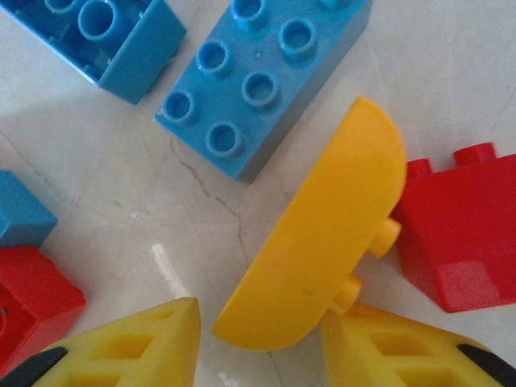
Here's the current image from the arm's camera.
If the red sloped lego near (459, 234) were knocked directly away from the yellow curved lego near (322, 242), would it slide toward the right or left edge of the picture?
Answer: right
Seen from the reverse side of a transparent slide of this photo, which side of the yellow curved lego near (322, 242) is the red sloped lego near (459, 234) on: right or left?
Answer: left
